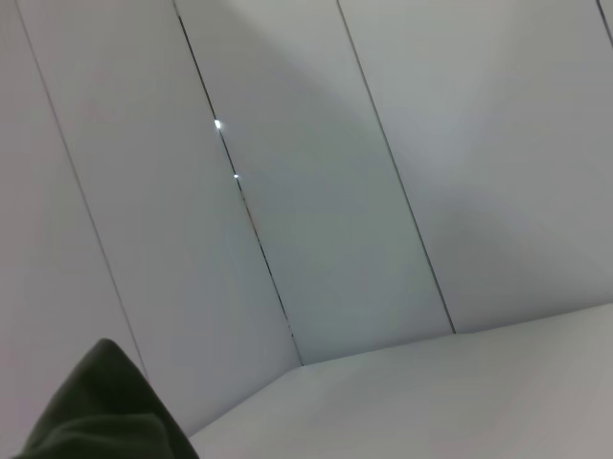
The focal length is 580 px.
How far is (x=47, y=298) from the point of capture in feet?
3.010

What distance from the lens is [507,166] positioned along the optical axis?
3.210 feet

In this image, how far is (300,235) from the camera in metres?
1.266

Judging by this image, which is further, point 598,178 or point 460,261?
point 460,261

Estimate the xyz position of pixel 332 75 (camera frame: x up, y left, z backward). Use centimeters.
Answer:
(31.0, -4.1, -114.8)

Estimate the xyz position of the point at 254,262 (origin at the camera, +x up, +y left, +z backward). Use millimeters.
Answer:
(-69, 129, -1296)

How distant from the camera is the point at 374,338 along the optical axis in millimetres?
1196

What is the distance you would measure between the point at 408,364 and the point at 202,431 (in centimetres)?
38.3

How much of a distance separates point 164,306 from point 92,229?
19.1cm

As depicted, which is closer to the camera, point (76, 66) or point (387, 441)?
point (387, 441)

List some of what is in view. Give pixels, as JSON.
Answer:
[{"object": "shirt", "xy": [96, 416]}]

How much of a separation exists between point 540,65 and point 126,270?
775 mm

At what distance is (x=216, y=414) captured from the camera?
1.108 metres

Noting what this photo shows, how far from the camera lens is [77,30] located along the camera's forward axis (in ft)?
3.667

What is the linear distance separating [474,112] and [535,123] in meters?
0.103

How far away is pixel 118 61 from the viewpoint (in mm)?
1172

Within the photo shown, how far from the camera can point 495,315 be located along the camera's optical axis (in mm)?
1034

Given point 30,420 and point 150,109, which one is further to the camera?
point 150,109
